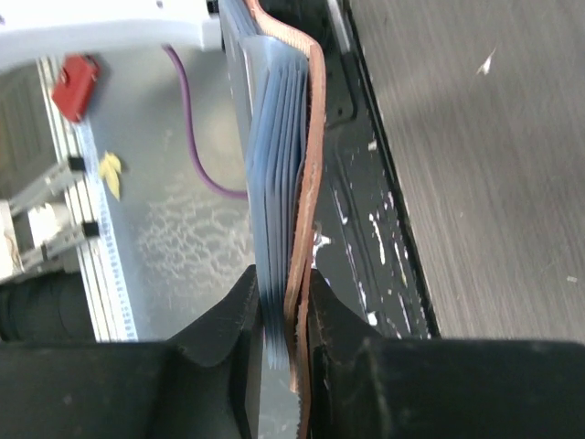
The camera is separated from pixel [96, 117] by 25.6 inches.
Seen from the camera, pixel [77, 45] lies at a depth of 11.9 inches.
The distance from the camera to pixel [366, 224] is 16.0 inches.
Looking through the camera, pixel [77, 329] is about 30.2 inches away.
The z-distance from the camera to pixel [139, 364] is 1.3 inches.
The depth of pixel [450, 22] is 13.8 inches.
